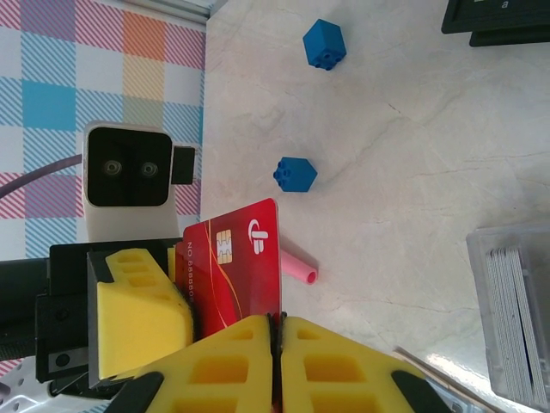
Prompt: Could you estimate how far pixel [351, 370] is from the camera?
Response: 0.070 meters from the camera.

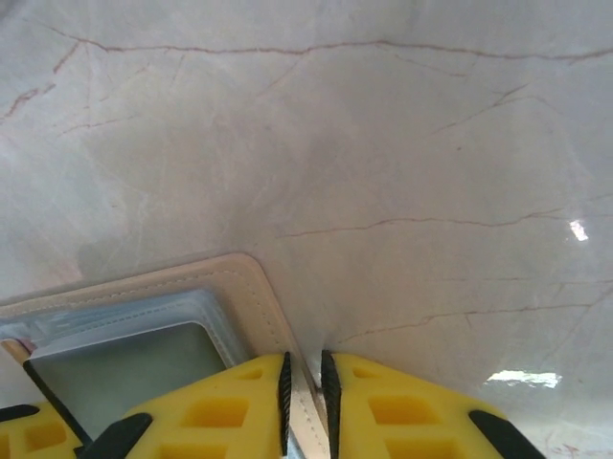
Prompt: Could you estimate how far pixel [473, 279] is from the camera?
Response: 0.072 meters from the camera.

